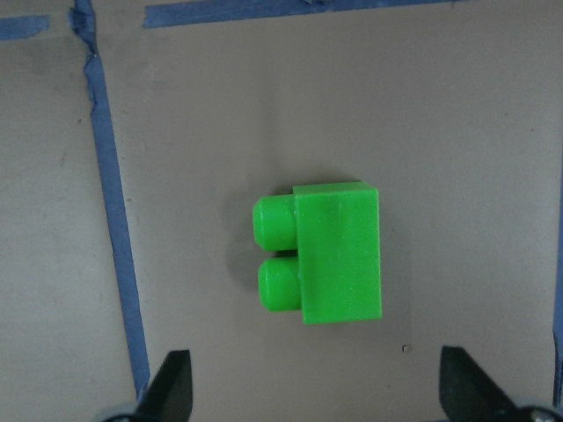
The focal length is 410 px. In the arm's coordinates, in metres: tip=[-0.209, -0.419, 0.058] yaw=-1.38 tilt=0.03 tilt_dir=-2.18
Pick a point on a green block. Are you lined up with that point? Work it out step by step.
Green block: at (325, 221)
Where the gripper would land: (307, 325)
Error right in the picture ≈ 0.009 m
Error up in the picture ≈ 0.049 m
Picture right, in the arm's axes = (cos(yaw), sin(yaw)) = (cos(-1.38), sin(-1.38)) = (0.190, -0.982)
Picture up, in the arm's axes = (-sin(yaw), cos(yaw)) = (0.982, 0.190)
Move = error right × picture right + error up × picture up = 0.009 × (0.190, -0.982) + 0.049 × (0.982, 0.190) = (0.050, 0.000) m
Target = tip + move = (-0.209, -0.419) + (0.050, 0.000) = (-0.159, -0.419) m
Length of the move = √(0.050² + 0.000²) = 0.050 m
Lined up (within 0.02 m)? 0.050 ≥ 0.02, so no
